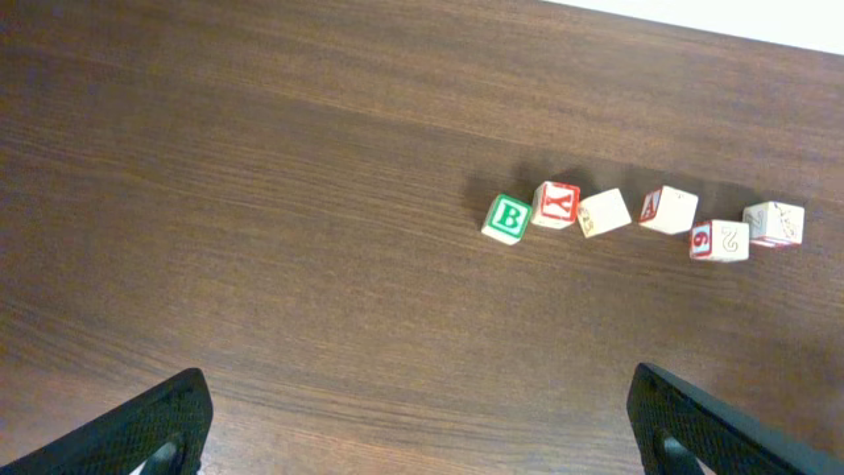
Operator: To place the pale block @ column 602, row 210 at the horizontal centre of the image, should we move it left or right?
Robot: left
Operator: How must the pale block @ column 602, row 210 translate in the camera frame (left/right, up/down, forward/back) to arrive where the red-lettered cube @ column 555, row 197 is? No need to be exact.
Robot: left 4 cm, up 1 cm and forward 0 cm
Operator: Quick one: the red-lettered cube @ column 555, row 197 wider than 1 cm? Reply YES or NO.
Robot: YES
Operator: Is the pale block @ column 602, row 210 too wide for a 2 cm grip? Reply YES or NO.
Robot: YES
